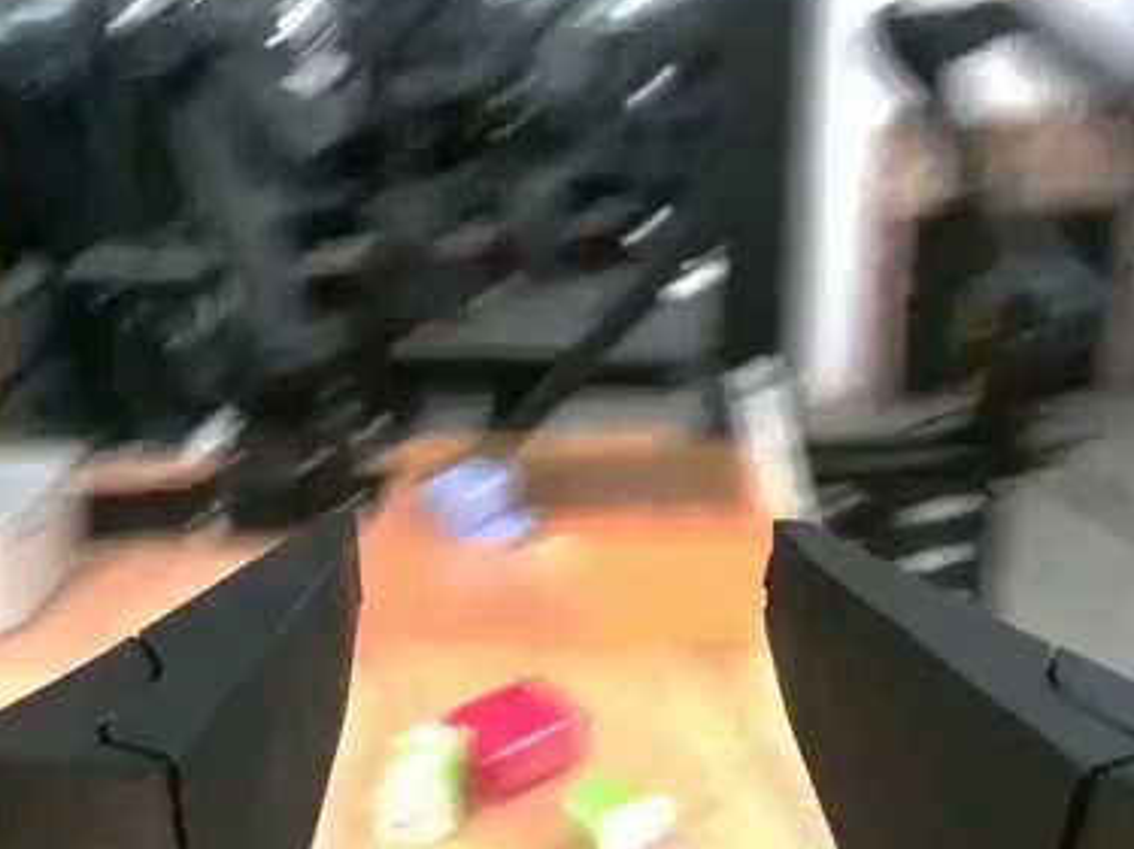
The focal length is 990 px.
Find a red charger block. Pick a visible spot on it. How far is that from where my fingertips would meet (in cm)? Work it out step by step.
Where the fingertips would meet: pixel (558, 561), depth ≈ 11.0 cm
Red charger block: pixel (523, 723), depth ≈ 48.2 cm
Ahead = object depth - fingertip depth = 48.2 - 11.0 = 37.2 cm
Right of the fingertips ≈ 1.7 cm
Down from the fingertips ≈ 14.5 cm
Distance = sqrt(ahead^2 + right^2 + down^2) = sqrt(37.2^2 + 1.7^2 + 14.5^2) = 40.0 cm
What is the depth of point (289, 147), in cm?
64.9
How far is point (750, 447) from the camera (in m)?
0.730
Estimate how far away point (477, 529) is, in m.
0.690
